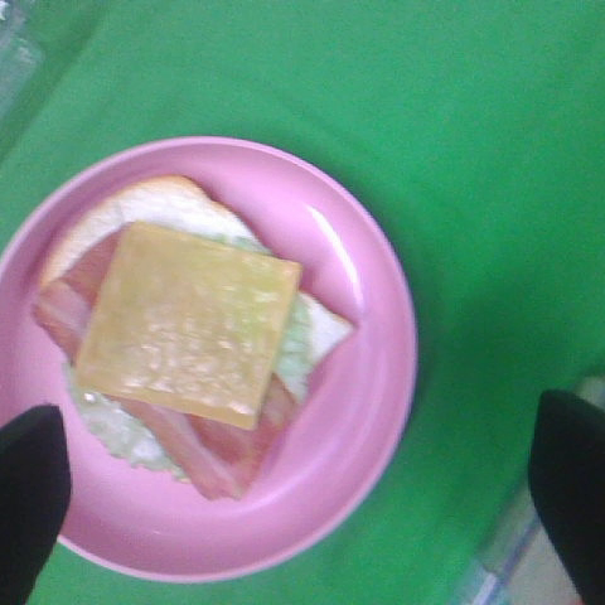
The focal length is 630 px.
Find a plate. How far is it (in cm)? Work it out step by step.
Position in the image: (139, 523)
Edges: (72, 180), (327, 532)
Span in pixels = sqrt((327 - 72)**2 + (532 - 180)**2) = 435 px
Real span ~ 20.5 cm
Depth = focal length * real span / span in pixels = 630 * 20.5 / 435 = 29.7 cm
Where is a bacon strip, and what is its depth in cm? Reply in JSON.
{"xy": [221, 456], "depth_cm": 29.3}
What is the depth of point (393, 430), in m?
0.300
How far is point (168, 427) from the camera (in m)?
0.295
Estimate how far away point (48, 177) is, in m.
0.335
